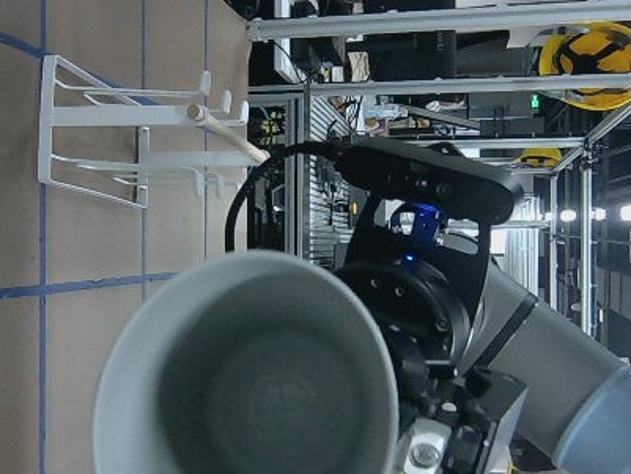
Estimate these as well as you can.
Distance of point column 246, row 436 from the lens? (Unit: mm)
~273 mm
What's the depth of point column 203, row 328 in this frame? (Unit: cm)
~26.8 cm
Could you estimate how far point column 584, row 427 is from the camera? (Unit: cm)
~39.2 cm
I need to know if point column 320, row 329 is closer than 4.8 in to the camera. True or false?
false
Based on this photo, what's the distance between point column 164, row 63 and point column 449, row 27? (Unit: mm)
~560 mm
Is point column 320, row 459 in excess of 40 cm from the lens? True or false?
false
